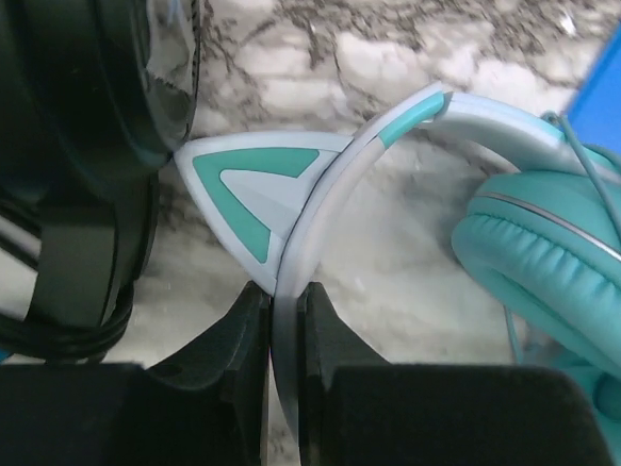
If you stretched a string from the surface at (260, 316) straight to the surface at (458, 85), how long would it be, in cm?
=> Approximately 12.8 cm
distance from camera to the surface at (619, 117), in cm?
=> Approximately 18.3 cm
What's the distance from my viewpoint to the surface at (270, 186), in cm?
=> Approximately 12.3 cm
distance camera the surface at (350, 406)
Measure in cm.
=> Approximately 3.2 cm
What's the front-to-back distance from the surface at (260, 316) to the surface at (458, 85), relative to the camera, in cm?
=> Approximately 6.4 cm
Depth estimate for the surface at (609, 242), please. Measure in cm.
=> Approximately 11.3 cm
